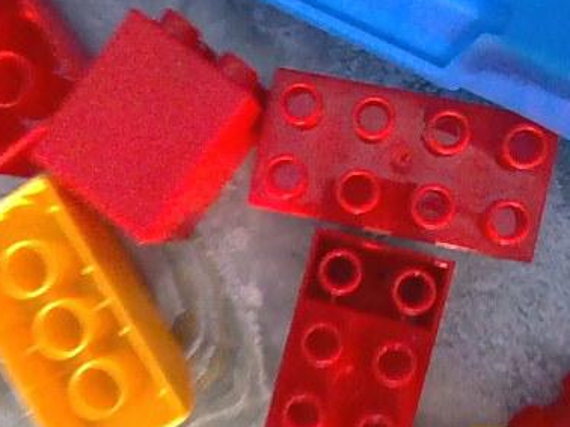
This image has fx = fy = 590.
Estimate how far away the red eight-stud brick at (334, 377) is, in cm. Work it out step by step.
Real size ~ 3.1 cm
Endpoints: (283, 363), (418, 400)
Apparent size = sqrt((418 - 283)**2 + (400 - 363)**2) = 140 px
Distance = focal length * real size / apparent size = 590 * 3.1 / 140 = 13.1 cm
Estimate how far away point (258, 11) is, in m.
0.150
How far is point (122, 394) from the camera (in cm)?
13.2
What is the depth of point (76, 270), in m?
0.137
